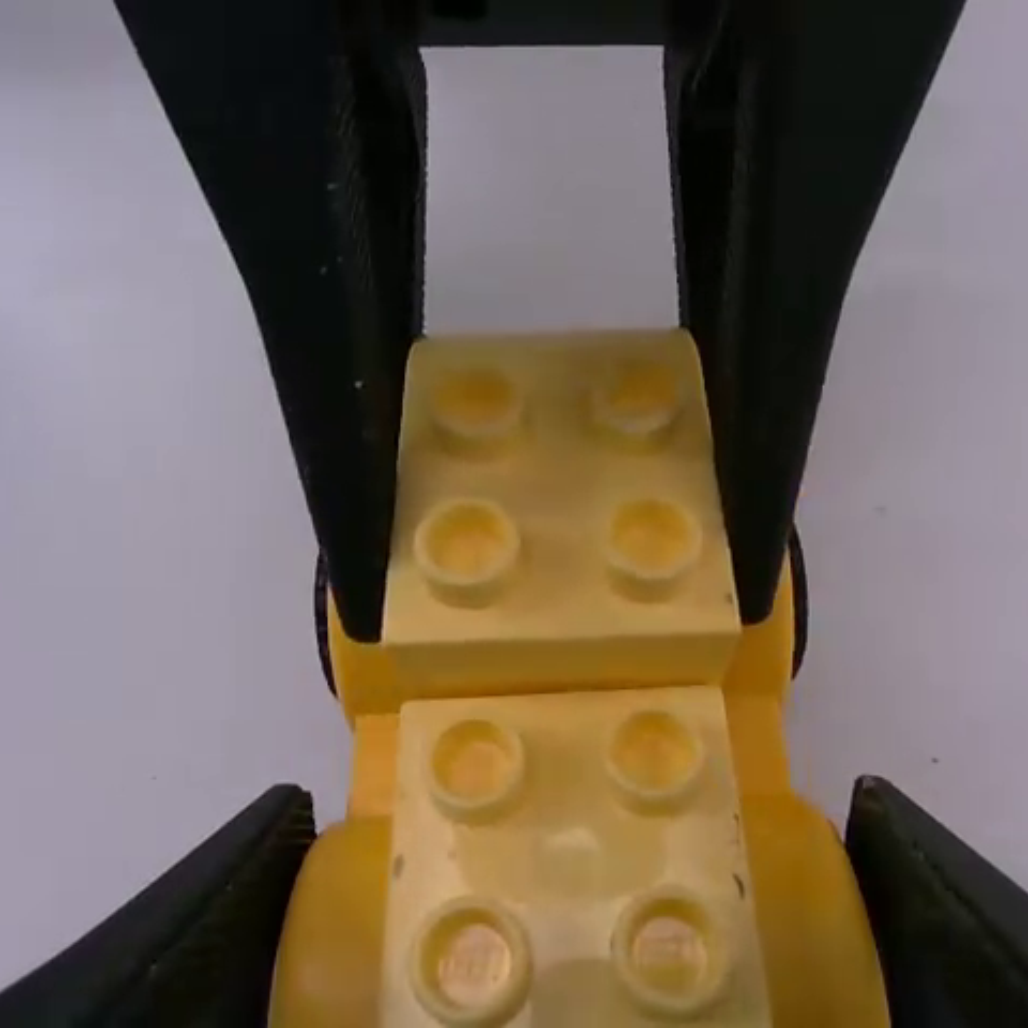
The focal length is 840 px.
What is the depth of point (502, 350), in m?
0.09
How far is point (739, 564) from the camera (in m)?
0.08
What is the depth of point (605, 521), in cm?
8.4
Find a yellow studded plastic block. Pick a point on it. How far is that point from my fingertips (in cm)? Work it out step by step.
Where the fingertips would meet: pixel (576, 831), depth ≈ 9.5 cm
Yellow studded plastic block: pixel (570, 887), depth ≈ 7.3 cm
Forward = object depth - fingertip depth = 7.3 - 9.5 = -2.2 cm
Right of the fingertips ≈ -0.1 cm
Down from the fingertips ≈ -0.3 cm
Total distance = √(forward² + right² + down²) = √((-2.2)² + (-0.1)² + (-0.3)²) = 2.2 cm
